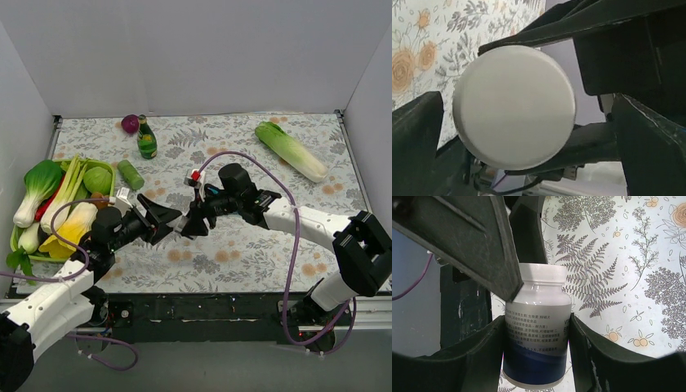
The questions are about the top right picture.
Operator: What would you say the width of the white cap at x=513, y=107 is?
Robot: 1.6in.
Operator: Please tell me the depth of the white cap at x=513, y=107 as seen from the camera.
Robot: 4.7in.
